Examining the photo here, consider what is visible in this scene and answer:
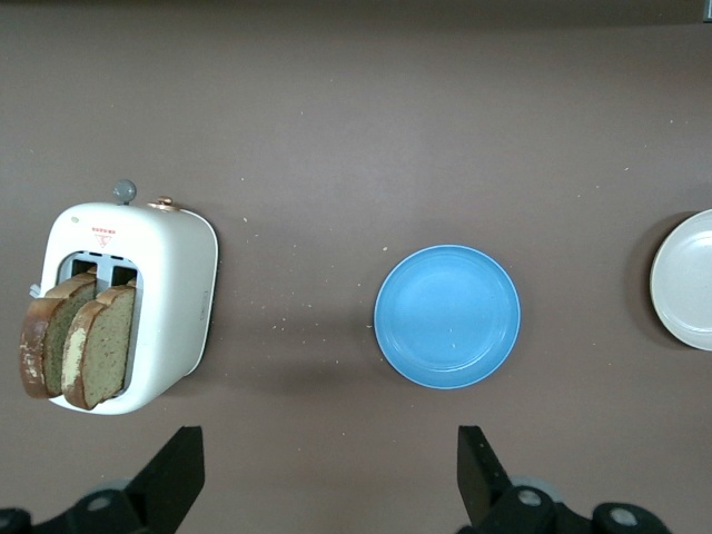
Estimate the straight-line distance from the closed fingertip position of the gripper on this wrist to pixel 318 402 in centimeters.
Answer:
47.1

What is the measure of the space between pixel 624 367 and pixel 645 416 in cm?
8.1

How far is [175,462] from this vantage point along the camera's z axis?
0.127 meters

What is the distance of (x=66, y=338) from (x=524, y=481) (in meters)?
0.616

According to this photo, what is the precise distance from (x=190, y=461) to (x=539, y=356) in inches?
22.42

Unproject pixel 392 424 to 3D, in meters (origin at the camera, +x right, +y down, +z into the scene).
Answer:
(0.047, 0.220, 0.620)

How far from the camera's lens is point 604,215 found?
0.595m

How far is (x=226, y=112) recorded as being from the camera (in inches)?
22.71

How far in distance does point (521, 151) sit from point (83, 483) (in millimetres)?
784

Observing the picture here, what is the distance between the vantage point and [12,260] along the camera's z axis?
0.593 metres

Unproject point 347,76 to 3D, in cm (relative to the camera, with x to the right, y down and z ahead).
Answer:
(-1.6, -26.1, 57.4)

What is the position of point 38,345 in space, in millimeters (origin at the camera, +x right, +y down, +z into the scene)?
(-277, 63, 368)

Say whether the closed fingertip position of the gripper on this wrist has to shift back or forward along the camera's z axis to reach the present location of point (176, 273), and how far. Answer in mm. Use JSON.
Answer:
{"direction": "forward", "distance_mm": 295}

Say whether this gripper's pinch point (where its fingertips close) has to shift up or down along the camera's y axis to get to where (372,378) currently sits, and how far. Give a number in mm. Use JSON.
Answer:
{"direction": "down", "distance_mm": 90}

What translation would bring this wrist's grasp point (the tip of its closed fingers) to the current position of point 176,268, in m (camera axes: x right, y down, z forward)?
(-0.185, -0.066, 0.294)

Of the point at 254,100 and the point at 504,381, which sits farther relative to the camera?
the point at 504,381

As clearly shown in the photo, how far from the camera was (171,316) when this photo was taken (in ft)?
1.523

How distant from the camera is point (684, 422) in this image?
623mm

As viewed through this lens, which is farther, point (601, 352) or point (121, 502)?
point (601, 352)

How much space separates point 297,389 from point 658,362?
20.43 inches

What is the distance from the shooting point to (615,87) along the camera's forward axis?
1.897 feet

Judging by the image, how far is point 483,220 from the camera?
23.41 inches

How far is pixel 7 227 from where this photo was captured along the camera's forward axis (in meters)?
0.589

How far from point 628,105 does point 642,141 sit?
0.176 ft
